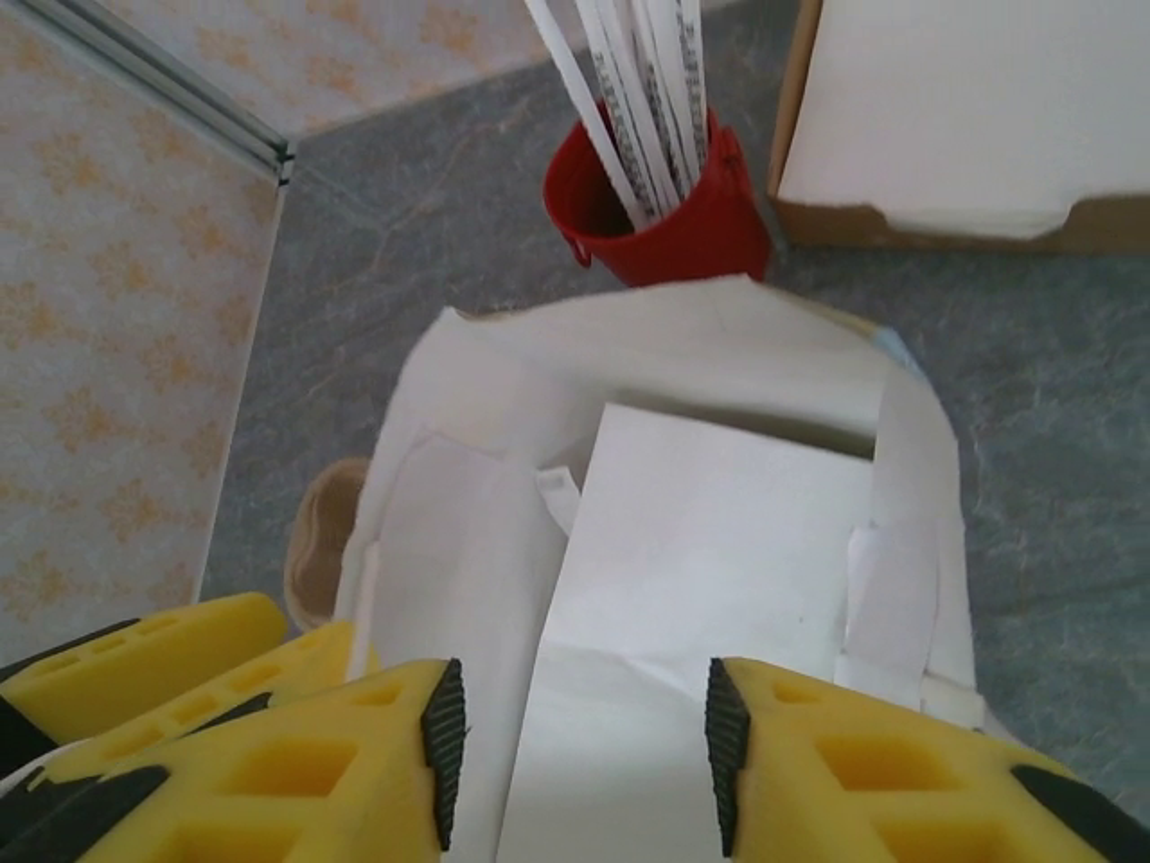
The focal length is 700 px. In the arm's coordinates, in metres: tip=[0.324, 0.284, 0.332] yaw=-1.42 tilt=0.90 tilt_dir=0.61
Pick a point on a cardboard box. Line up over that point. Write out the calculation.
Cardboard box: pixel (1104, 225)
Spot straight below the gripper: (886, 665)
Error right in the image ≈ 0.126 m
Error up in the image ≈ 0.195 m
Image right, in the arm's axes = (cos(yaw), sin(yaw)) = (cos(-1.42), sin(-1.42)) = (0.150, -0.989)
Image up, in the arm's axes = (-sin(yaw), cos(yaw)) = (0.989, 0.150)
Move = error right * image right + error up * image up = 0.126 * (0.150, -0.989) + 0.195 * (0.989, 0.150) = (0.212, -0.095) m
Goal = tip + move = (0.324, 0.284) + (0.212, -0.095) = (0.536, 0.189) m
Length of the move = sqrt(0.212^2 + (-0.095)^2) = 0.232 m
Already lined up (within 0.02 m)? 0.232 >= 0.02, so no
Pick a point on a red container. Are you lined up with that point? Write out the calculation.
Red container: pixel (716, 234)
Spot straight below the gripper: (886, 665)
Error right in the image ≈ -0.048 m
Error up in the image ≈ 0.221 m
Image right, in the arm's axes = (cos(yaw), sin(yaw)) = (cos(-1.42), sin(-1.42)) = (0.150, -0.989)
Image up, in the arm's axes = (-sin(yaw), cos(yaw)) = (0.989, 0.150)
Move = error right * image right + error up * image up = -0.048 * (0.150, -0.989) + 0.221 * (0.989, 0.150) = (0.211, 0.081) m
Goal = tip + move = (0.324, 0.284) + (0.211, 0.081) = (0.535, 0.365) m
Length of the move = sqrt(0.211^2 + 0.081^2) = 0.226 m
Lined up (within 0.02 m)? 0.226 >= 0.02, so no
